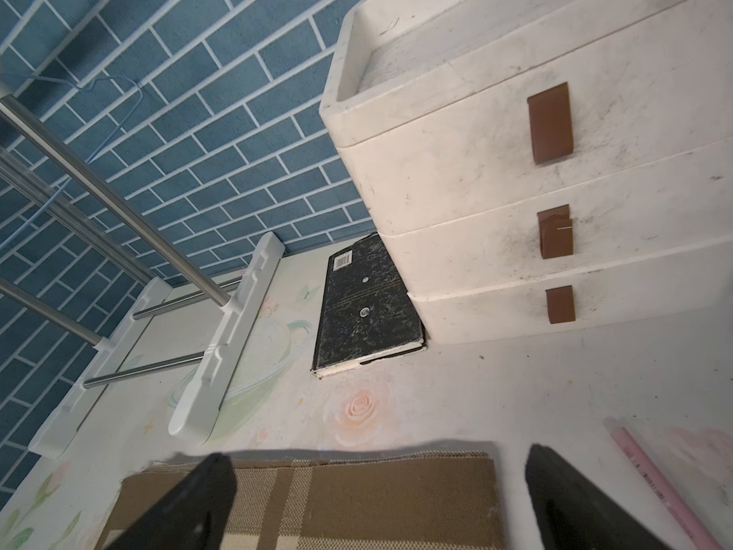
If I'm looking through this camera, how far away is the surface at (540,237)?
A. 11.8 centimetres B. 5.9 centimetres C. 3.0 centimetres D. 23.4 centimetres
D.

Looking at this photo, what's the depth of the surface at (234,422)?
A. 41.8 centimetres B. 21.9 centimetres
A.

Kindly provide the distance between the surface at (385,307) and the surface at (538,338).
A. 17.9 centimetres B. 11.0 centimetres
A.

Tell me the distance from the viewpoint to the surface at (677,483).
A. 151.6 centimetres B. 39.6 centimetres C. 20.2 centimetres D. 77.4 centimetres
C.

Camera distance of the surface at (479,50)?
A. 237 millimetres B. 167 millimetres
B.

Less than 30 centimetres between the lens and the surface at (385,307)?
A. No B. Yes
A.

